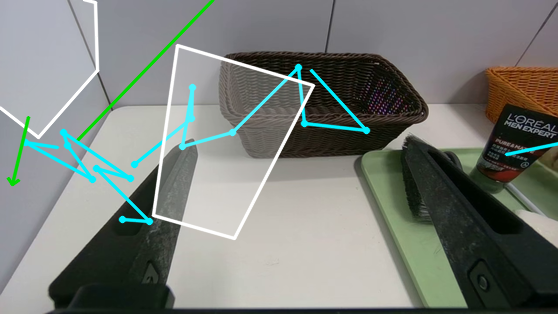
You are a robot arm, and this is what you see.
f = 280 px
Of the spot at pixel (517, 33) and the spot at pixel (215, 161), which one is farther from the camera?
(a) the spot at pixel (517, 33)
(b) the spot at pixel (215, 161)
(a) the spot at pixel (517, 33)
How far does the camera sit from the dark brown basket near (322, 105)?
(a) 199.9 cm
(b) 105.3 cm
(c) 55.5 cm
(c) 55.5 cm
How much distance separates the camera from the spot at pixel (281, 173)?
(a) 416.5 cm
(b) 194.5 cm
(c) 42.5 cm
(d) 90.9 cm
(c) 42.5 cm
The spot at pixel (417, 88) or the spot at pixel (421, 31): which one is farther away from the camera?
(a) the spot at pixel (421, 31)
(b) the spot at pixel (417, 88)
(b) the spot at pixel (417, 88)
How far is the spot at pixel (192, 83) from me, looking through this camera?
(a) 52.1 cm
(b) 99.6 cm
(a) 52.1 cm
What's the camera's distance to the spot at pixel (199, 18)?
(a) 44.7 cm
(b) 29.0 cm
(a) 44.7 cm
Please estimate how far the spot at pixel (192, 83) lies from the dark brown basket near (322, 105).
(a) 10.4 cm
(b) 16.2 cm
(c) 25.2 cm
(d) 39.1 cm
(c) 25.2 cm
